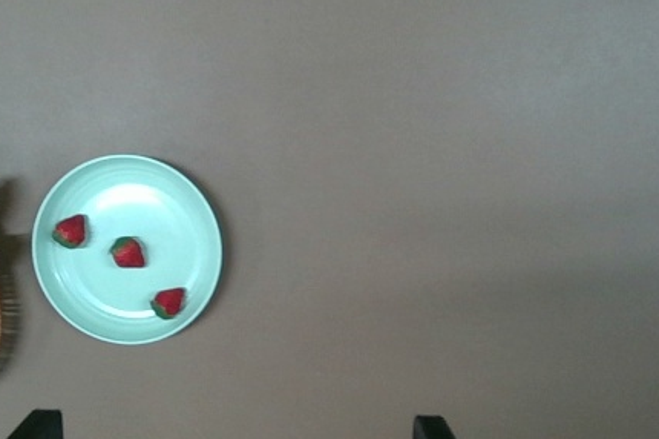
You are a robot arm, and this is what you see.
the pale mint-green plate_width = 19.8 cm
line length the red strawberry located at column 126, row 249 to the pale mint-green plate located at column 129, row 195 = 5.9 cm
